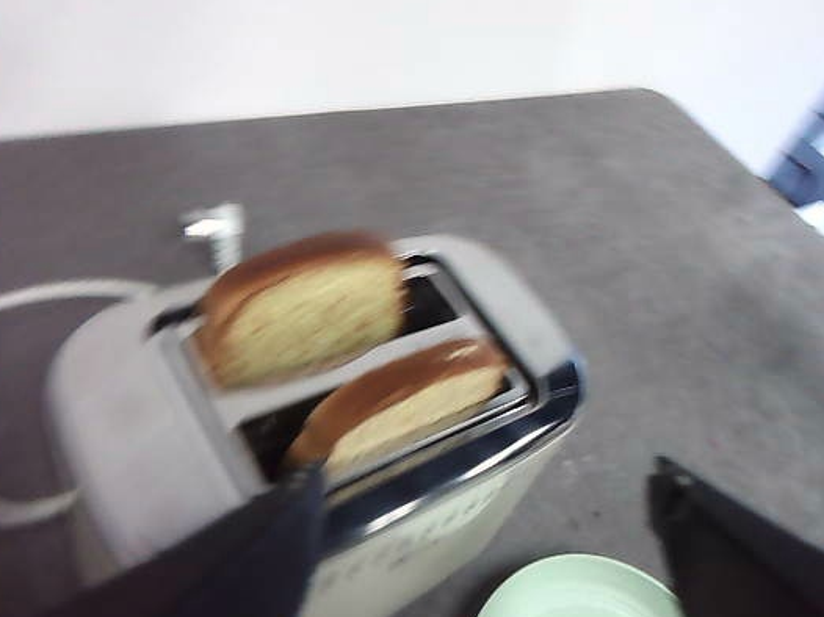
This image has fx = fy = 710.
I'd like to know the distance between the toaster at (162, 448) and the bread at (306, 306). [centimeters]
It's about 8.7 cm.
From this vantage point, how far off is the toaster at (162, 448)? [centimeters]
Somewhere near 29.6 cm.
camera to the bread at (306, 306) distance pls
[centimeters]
33.3 cm from the camera.
